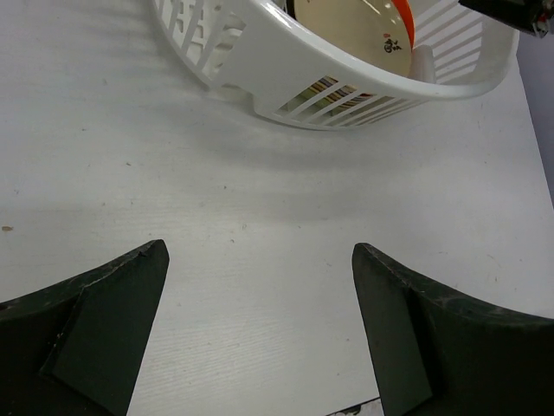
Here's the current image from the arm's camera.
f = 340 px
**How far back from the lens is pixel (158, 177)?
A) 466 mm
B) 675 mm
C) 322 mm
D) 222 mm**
C) 322 mm

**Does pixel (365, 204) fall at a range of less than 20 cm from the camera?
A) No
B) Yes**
A) No

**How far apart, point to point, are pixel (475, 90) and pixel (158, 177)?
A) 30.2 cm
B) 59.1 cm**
A) 30.2 cm

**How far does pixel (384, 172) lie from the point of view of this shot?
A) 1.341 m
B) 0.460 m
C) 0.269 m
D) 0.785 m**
B) 0.460 m

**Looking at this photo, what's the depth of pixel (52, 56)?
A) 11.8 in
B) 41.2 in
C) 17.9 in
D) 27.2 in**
A) 11.8 in

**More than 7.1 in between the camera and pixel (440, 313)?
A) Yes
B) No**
B) No

